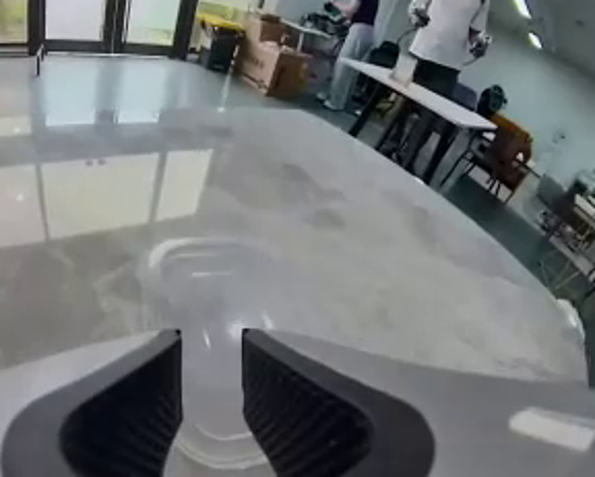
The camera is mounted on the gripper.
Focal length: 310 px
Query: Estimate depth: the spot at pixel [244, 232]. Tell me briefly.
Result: About 297 millimeters from the camera.
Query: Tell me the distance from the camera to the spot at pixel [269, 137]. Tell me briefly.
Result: 472 millimeters.
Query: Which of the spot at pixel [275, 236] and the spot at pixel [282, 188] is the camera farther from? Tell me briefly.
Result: Probably the spot at pixel [282, 188].
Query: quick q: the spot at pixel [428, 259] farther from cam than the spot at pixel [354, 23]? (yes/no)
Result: no
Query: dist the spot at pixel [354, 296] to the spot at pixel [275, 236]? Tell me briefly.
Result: 92 millimeters or so.
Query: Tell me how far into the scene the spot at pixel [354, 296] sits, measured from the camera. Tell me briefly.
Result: Close to 297 millimeters.
